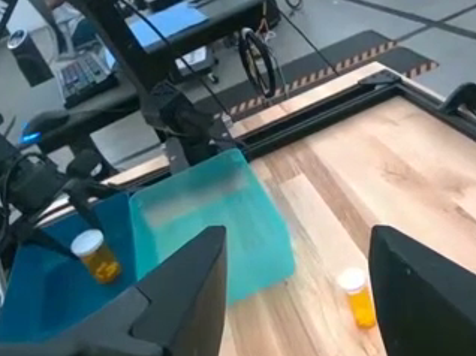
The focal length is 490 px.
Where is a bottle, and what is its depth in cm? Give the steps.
Location: (90, 249)
Opposite edges: (81, 235), (115, 276)
Size in pixels = √((115 - 81)² + (276 - 235)²) = 53 px
True size ≈ 7.6 cm
Depth = focal length · true size / size in pixels = 490 · 7.6 / 53 = 70.3 cm
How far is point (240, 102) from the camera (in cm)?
329.1
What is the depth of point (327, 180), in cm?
73.4
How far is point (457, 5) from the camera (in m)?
3.992
